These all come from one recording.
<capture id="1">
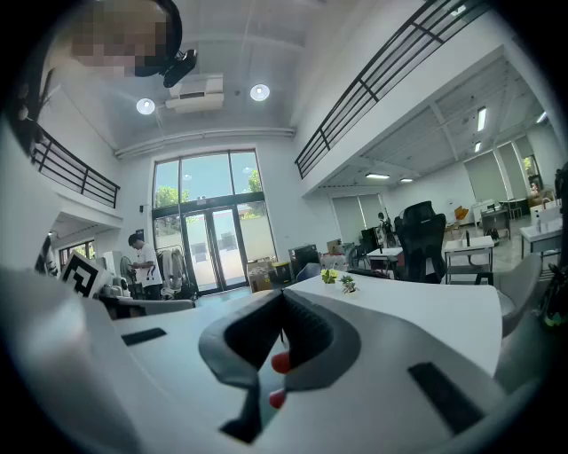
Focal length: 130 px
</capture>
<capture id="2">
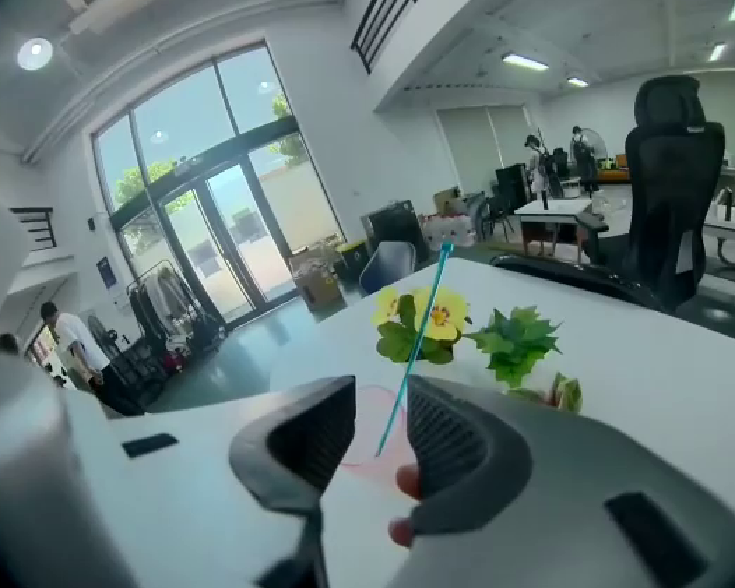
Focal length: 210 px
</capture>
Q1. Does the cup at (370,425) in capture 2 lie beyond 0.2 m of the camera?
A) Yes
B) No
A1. A

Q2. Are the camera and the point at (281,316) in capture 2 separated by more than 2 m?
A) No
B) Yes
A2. B

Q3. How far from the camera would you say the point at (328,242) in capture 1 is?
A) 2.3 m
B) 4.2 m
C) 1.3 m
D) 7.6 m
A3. B

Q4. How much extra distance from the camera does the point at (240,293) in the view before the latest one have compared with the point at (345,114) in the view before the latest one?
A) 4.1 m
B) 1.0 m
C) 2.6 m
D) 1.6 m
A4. B

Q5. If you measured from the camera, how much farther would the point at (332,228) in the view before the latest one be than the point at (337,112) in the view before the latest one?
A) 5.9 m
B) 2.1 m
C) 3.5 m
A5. B

